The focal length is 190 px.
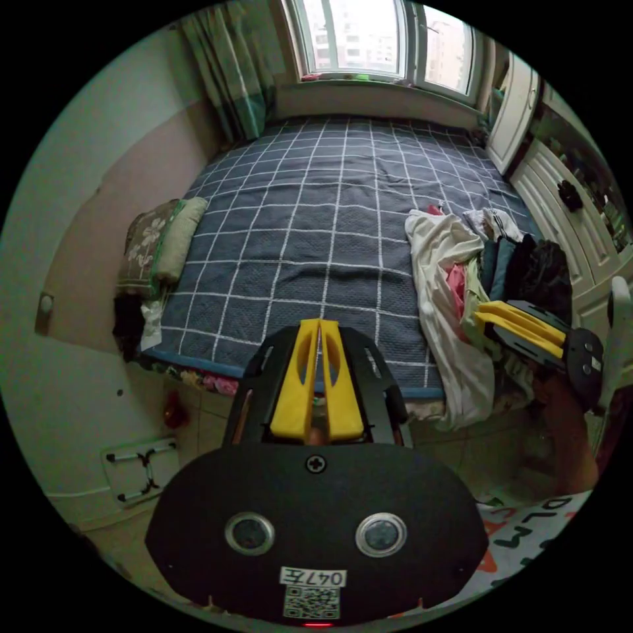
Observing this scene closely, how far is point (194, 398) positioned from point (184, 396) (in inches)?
3.97

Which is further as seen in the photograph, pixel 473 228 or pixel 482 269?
pixel 473 228

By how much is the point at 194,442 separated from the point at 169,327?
3.174 ft

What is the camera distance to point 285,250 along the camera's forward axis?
27.00 inches

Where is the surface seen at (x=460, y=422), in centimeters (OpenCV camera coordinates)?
(50.6, 36.2, 48.2)

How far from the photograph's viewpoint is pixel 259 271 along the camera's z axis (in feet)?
2.21

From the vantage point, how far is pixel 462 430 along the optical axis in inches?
32.56

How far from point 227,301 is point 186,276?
0.987 feet

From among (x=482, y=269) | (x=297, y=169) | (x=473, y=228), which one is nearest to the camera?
(x=482, y=269)

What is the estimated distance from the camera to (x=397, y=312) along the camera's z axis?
0.60 m

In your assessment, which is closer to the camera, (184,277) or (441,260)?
(441,260)

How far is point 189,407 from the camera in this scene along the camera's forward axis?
107.1 centimetres

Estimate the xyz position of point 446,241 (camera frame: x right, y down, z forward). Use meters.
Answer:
(0.499, -0.311, 0.581)

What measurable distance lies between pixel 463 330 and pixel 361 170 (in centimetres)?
92.9

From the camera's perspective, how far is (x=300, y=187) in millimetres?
785

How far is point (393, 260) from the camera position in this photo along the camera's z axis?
648 millimetres

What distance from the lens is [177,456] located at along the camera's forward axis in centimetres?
95.8

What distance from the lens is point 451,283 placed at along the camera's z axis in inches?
19.84

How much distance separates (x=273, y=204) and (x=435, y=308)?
82.4 cm

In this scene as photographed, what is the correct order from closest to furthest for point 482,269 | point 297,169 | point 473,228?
point 482,269
point 473,228
point 297,169

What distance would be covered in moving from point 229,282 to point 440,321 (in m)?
0.78

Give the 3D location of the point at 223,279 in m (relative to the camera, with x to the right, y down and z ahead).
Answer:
(-0.385, -0.170, 0.687)

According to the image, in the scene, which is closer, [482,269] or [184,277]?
[482,269]
